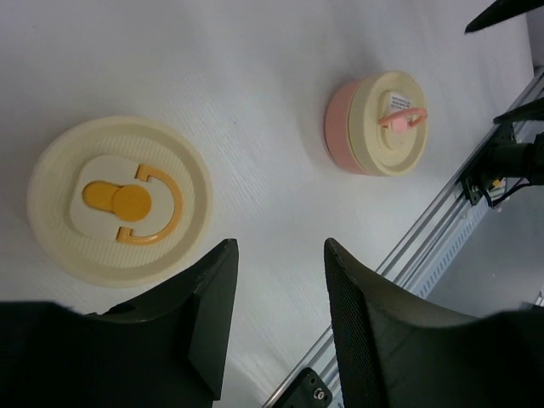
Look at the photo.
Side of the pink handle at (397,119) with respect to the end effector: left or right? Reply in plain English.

Right for the pink handle at (397,119).

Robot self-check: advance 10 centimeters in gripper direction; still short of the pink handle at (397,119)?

yes

